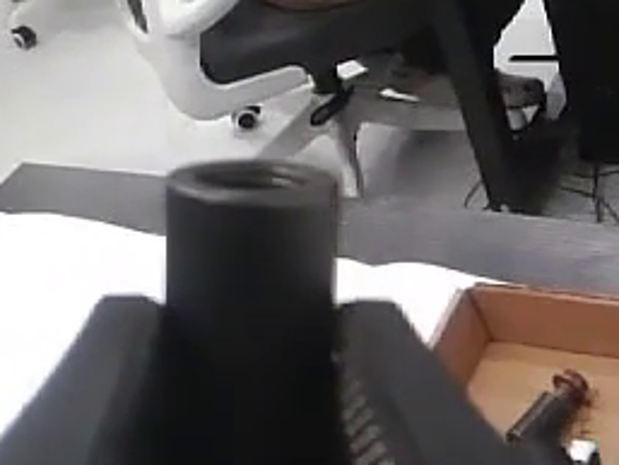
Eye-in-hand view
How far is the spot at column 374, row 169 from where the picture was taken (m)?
approx. 2.17 m
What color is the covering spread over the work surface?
White
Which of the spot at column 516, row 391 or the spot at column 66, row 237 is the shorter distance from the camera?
the spot at column 516, row 391
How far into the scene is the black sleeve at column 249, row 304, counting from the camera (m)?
approx. 0.12 m
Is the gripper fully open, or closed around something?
Closed around something
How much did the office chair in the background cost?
Can't tell from the photo
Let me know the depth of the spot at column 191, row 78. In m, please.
approx. 1.81 m
